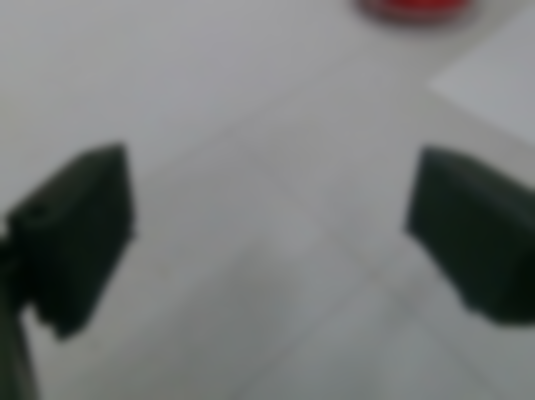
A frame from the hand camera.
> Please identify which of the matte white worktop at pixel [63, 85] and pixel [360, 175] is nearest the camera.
Pixel [360, 175]
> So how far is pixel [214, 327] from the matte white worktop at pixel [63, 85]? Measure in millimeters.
157 millimetres
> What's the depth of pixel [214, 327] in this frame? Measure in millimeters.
125 millimetres
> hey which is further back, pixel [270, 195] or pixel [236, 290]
Pixel [270, 195]
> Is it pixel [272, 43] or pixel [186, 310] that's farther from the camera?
Pixel [272, 43]
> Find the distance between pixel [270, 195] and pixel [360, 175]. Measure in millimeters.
40 millimetres
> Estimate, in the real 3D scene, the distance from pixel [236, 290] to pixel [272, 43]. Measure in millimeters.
146 millimetres
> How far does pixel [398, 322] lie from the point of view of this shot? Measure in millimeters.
127 millimetres
